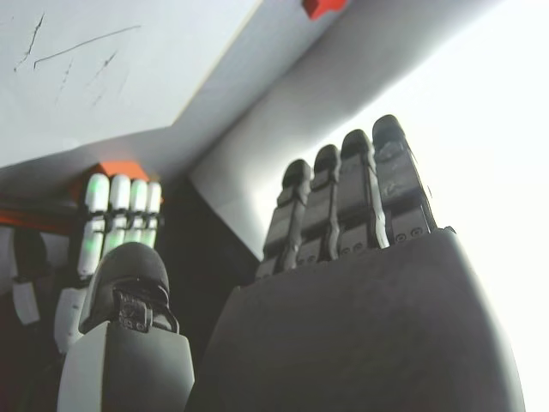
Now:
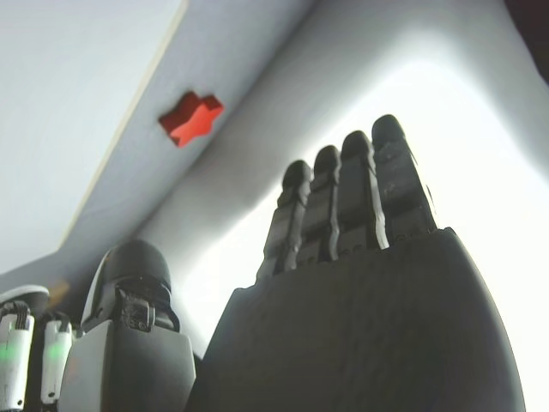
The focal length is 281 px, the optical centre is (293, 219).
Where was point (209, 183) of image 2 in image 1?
[311, 84]
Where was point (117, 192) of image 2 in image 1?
[236, 69]
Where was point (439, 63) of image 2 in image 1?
out of view
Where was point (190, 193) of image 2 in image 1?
[287, 95]
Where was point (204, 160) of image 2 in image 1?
[311, 55]
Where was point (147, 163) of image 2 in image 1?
[271, 38]
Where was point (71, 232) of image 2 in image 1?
[187, 106]
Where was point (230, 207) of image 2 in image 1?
[328, 113]
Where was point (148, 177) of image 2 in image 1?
[263, 60]
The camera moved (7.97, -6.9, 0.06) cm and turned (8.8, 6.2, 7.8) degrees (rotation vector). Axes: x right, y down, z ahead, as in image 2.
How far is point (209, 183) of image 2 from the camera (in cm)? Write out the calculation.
In image 1: (311, 84)
Lens distortion: small
Without the rotation = (311, 84) rotated by (-8.8, -6.2, -7.8) degrees = (266, 134)
Disparity in x = 266 - 209 = 57 px
Pixels from centre = 266 - 293 = -27 px
Depth = (focal length · move right - pixels from centre · move ahead) / disparity = (281 · 7.97 - (-27) · 0.06) / 57 = (2239.57 - (-1.62)) / 57 = 2241.19 / 57 = 39.3 cm
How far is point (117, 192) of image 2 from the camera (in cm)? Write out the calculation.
In image 1: (236, 69)
Lens distortion: small
Without the rotation = (236, 69) rotated by (-8.8, -6.2, -7.8) degrees = (192, 127)
Disparity in x = 192 - 117 = 75 px
Pixels from centre = 192 - 293 = -101 px
Depth = (focal length · move right - pixels from centre · move ahead) / disparity = (281 · 7.97 - (-101) · 0.06) / 75 = (2239.57 - (-6.06)) / 75 = 2245.63 / 75 = 29.9 cm
